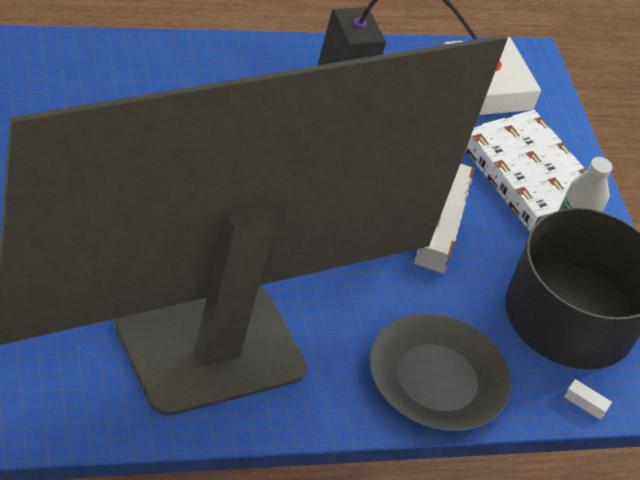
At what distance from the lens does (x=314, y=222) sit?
6.314 feet

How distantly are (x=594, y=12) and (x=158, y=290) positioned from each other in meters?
2.243

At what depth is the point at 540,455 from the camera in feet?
9.534

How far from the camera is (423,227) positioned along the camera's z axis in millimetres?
2041

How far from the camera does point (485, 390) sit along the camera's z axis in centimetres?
208.0

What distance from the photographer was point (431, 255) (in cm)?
219.9

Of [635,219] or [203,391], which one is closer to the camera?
[203,391]

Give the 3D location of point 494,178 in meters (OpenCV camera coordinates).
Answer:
(0.263, -0.093, 2.353)

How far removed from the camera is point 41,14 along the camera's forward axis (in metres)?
3.445

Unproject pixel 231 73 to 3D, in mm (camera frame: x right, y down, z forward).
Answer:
(-137, -257, 2411)

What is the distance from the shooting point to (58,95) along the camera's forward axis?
2303mm

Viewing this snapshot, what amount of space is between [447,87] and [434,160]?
0.425ft

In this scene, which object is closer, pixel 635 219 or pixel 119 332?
pixel 119 332

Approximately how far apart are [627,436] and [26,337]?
31.90 inches

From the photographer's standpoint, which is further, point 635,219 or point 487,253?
point 635,219

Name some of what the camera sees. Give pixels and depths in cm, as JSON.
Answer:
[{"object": "plate", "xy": [440, 372], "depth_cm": 209.1}, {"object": "box", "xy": [447, 224], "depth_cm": 222.8}]

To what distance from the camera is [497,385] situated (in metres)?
2.083

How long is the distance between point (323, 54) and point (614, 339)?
633 millimetres
